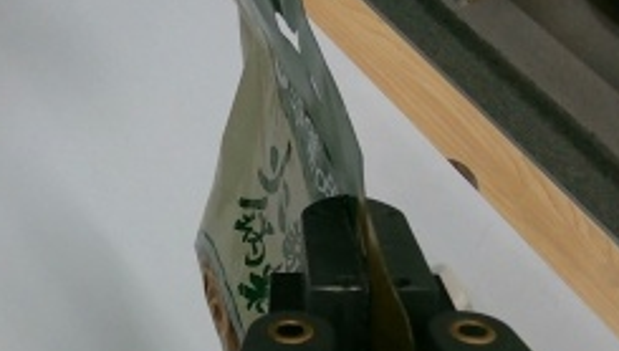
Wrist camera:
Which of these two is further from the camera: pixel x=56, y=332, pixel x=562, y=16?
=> Pixel x=562, y=16.
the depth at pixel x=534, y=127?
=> 142.0 centimeters.
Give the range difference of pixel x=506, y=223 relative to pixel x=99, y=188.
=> 6.0 centimeters.
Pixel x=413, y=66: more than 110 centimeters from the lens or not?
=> No.
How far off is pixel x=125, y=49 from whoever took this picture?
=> 46.8 centimeters.
